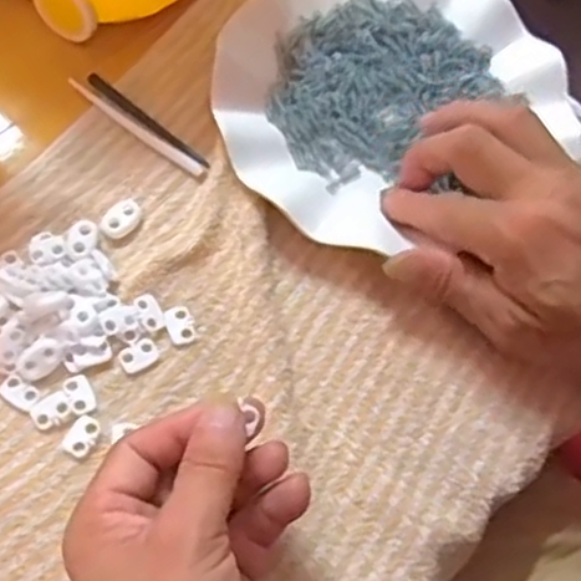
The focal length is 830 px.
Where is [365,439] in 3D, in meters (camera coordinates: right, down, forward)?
(0.033, 0.068, 0.388)

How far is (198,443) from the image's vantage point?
1.012 ft

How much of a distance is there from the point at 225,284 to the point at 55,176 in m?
0.106

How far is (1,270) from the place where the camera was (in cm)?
38.2

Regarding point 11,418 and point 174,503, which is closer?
point 174,503

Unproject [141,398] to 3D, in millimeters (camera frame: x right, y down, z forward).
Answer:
(-69, 50, 381)

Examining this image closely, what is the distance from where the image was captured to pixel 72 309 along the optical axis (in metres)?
0.381

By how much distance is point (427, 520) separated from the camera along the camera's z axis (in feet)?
1.235

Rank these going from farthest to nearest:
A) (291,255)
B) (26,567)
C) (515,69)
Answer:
(515,69) > (291,255) > (26,567)

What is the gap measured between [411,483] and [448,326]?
3.10 inches

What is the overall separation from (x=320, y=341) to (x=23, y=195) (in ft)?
0.549

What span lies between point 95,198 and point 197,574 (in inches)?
8.49

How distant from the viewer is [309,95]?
454 mm

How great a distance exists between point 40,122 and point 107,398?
0.260 meters

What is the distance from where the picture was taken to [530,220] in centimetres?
36.9

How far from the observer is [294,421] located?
383 millimetres

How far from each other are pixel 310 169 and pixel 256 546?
0.199 metres

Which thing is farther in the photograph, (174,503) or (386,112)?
(386,112)

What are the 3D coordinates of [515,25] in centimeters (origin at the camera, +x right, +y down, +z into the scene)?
(12.1, -14.5, 48.5)

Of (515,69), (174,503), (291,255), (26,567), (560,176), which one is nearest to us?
(174,503)

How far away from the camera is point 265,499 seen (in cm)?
33.0

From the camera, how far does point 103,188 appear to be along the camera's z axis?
0.423 m

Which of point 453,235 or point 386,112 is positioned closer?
point 453,235
